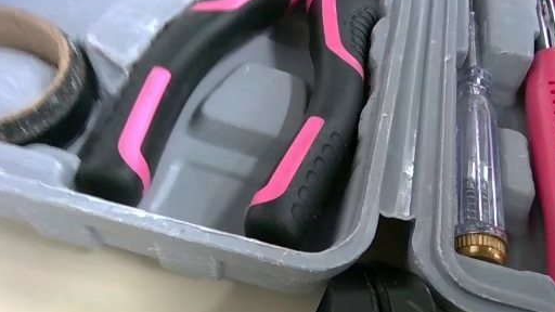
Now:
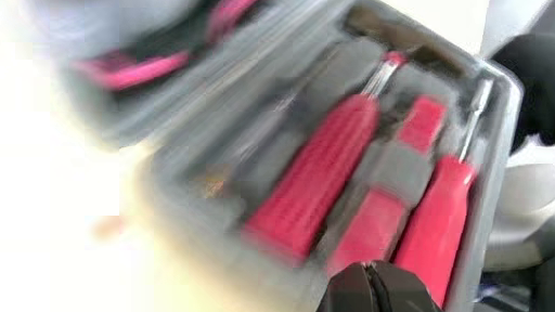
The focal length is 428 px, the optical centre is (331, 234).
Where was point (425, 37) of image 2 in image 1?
out of view
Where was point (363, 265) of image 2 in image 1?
on the gripper
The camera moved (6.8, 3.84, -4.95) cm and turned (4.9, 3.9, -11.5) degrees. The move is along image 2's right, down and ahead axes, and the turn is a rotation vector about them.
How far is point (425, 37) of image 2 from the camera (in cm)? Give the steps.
Match in image 1: out of view, so can't triangulate
Depth by eye ≈ 24.7 cm
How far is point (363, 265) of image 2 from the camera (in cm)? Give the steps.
Match in image 1: it moves with the camera, so can't triangulate
Depth by eye ≈ 9.4 cm
